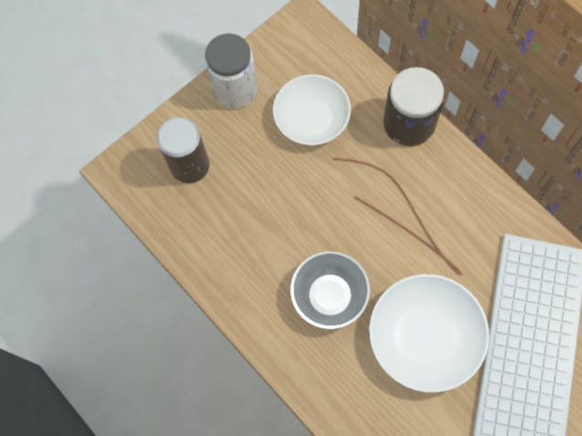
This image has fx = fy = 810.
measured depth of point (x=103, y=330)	194 centimetres.
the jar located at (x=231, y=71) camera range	125 centimetres.
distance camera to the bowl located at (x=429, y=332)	123 centimetres.
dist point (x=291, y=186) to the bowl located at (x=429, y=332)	32 centimetres.
